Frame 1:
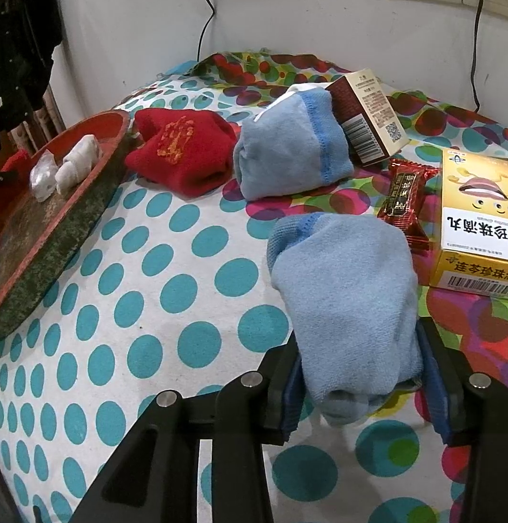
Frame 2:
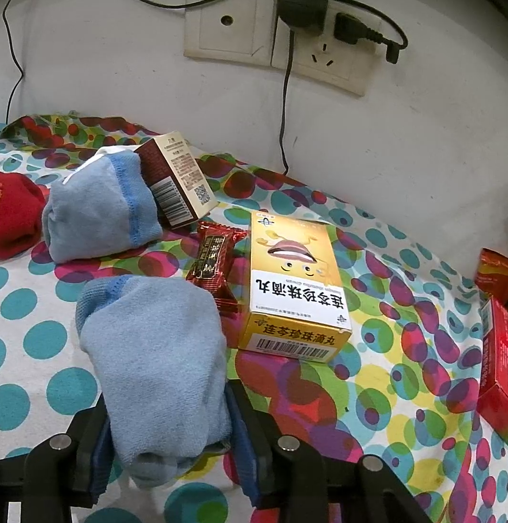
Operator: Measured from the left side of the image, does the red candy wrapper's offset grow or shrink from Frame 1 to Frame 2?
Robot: shrink
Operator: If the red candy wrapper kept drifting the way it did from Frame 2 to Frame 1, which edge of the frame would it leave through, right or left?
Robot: right
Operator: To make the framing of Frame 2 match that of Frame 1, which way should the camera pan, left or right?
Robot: left
